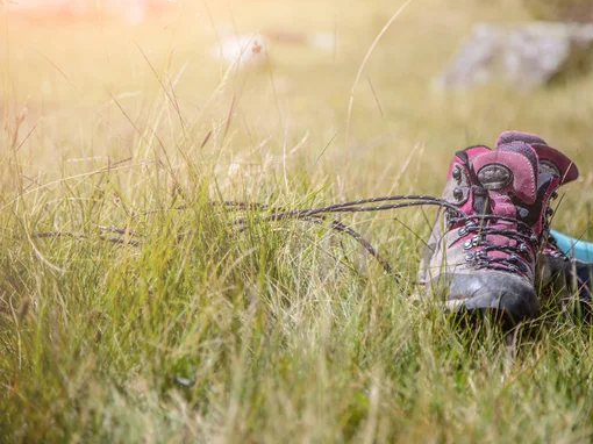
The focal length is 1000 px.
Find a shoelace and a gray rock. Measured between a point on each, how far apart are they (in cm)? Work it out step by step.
Shoelace: at (294, 215), depth ≈ 98.1 cm
Gray rock: at (516, 54), depth ≈ 328.2 cm
Gap in the image plane ≈ 79.6 cm
Depth gap = 328.2 - 98.1 = 230.1 cm
Total distance = √(gap in the image plane² + depth gap²) = √(79.6² + 230.1²) = 243.5 cm
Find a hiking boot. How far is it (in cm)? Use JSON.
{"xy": [491, 230], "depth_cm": 97.9}
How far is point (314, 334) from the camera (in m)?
0.85
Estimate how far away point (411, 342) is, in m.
0.87
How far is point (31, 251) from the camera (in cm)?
90.8
